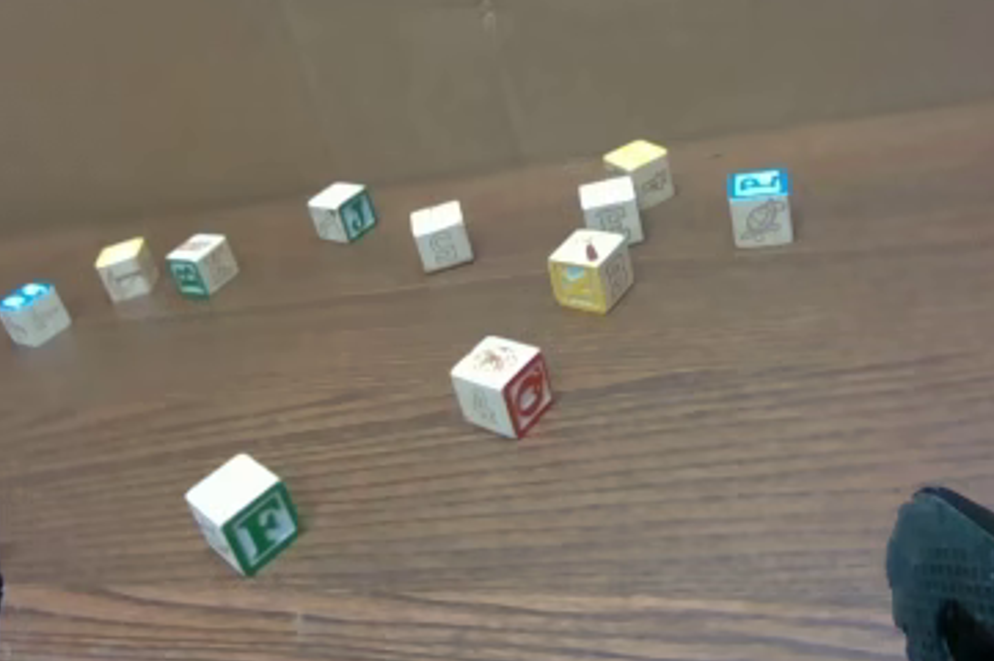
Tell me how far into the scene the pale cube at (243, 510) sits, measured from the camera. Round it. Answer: about 35cm
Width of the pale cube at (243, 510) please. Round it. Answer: about 4cm
